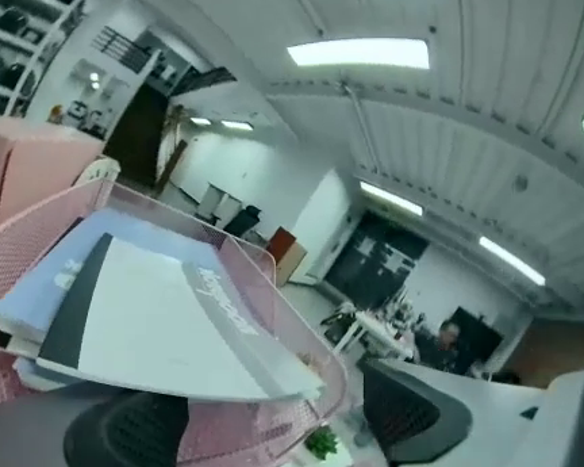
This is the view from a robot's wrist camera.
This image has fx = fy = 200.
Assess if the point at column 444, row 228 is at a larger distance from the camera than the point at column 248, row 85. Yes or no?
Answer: Yes
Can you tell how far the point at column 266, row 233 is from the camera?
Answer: 3.64m
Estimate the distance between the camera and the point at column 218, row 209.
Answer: 4.08m
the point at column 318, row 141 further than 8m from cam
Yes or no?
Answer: No
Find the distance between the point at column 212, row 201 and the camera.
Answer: 4.04m
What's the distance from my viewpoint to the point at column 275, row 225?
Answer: 3.62m
